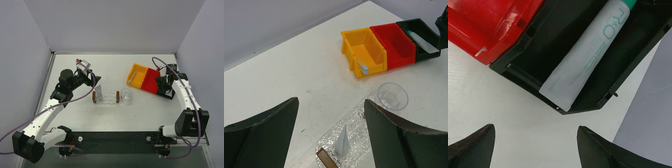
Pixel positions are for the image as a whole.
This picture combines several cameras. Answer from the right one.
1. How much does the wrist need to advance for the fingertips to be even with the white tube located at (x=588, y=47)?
~11.0 centimeters
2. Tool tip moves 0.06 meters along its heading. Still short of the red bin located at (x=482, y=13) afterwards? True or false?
true
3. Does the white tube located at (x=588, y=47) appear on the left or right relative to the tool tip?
right
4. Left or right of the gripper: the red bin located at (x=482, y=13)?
left
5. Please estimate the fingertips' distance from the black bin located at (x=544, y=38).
~13.8 centimeters
